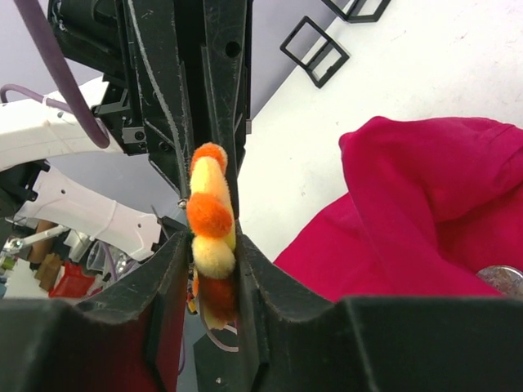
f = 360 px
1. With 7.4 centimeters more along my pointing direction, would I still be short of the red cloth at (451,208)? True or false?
true
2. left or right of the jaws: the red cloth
right
